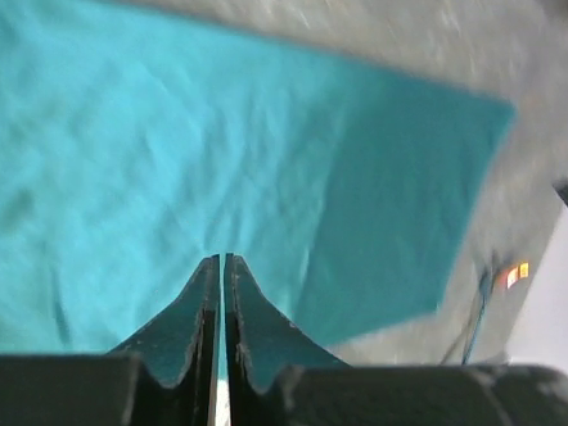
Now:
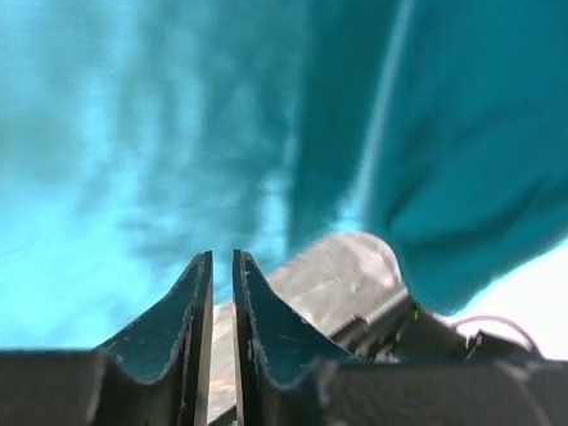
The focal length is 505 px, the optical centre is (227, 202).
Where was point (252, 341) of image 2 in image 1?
on the gripper
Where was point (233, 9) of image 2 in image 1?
[326, 180]
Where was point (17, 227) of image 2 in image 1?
hidden
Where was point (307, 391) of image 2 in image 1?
on the gripper
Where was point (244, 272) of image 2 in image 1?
on the gripper
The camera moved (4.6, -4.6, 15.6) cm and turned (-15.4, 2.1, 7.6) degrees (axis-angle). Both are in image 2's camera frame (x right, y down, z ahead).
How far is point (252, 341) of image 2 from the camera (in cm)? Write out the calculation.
Same point in image 1: it moves with the camera, so can't triangulate
Depth ≈ 8.9 cm
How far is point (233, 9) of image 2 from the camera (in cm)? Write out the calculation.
Same point in image 1: (326, 180)
Lens distortion: small
Corrected for the turn = (326, 180) rotated by (15.4, -2.1, -7.6) degrees = (298, 27)
Parallax in x = 298 - 233 = 65 px
Pixels from centre = 298 - 227 = 71 px
Depth = (focal length * move right - pixels from centre * move ahead) / parallax = (505 * 4.6 - 71 * 15.6) / 65 = (2323 - 1107.6) / 65 = 1215.4 / 65 = 18.7 cm
